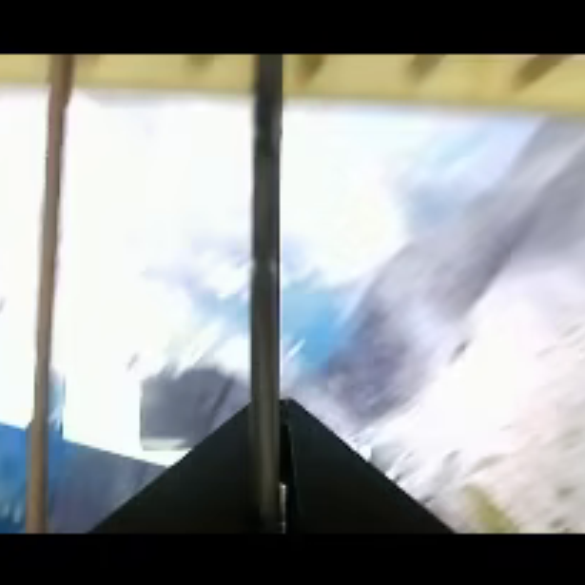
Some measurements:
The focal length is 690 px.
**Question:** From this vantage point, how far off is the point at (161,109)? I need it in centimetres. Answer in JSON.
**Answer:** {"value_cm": 25.9}

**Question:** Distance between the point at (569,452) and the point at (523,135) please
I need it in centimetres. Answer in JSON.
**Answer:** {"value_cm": 13.6}

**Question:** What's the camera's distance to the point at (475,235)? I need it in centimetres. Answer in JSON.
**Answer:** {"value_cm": 28.6}

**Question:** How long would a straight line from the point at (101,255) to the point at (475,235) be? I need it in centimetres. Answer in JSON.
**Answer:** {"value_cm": 15.1}

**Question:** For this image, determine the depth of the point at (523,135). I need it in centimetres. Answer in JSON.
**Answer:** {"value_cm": 28.3}

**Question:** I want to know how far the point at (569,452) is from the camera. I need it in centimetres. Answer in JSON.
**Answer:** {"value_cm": 29.8}

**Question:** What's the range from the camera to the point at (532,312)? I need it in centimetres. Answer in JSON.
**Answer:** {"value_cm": 29.2}

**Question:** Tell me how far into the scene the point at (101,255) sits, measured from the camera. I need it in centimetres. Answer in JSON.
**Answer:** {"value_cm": 26.4}

